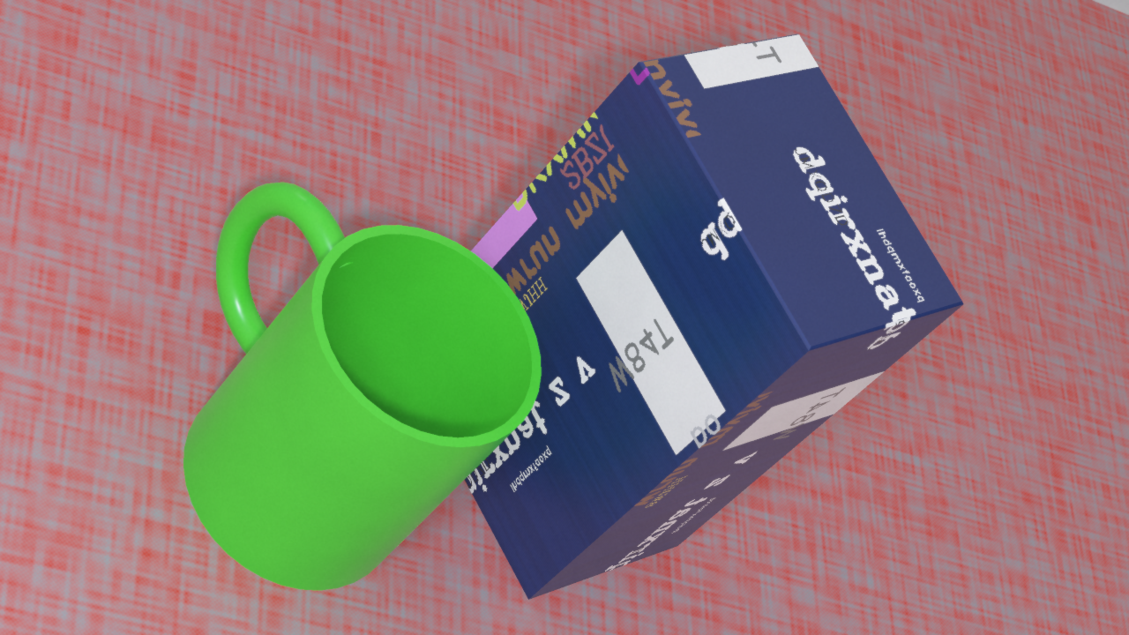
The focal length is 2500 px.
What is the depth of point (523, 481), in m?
0.778
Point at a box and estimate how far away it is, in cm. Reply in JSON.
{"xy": [693, 303], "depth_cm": 70.7}
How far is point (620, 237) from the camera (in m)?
0.724
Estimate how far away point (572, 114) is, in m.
0.917
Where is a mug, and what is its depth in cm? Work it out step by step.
Location: (309, 429)
Edge pixels: (285, 586), (409, 226)
Size in pixels = √((409 − 285)² + (586 − 226)²) = 381 px
Physical size ≈ 11.5 cm
Depth = focal length × physical size / size in pixels = 2500 × 11.5 / 381 = 75.5 cm
